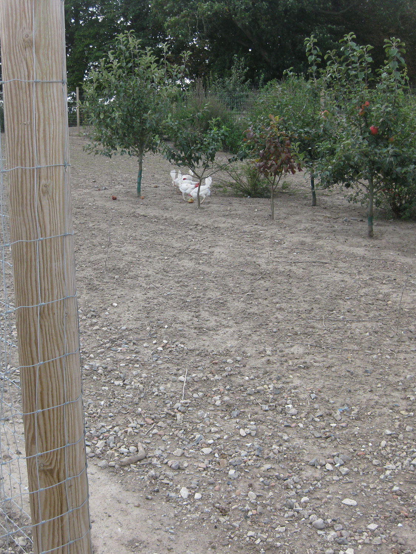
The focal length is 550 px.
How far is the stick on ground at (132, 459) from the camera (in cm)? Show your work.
Endpoints: (120, 465), (142, 444)
True size ≈ 16.4 cm
Size in pixels = √((142 - 120)² + (465 - 444)²) = 30 px
Distance from the camera = focal length × true size / size in pixels = 550 × 16.4 / 30 = 300.7 cm
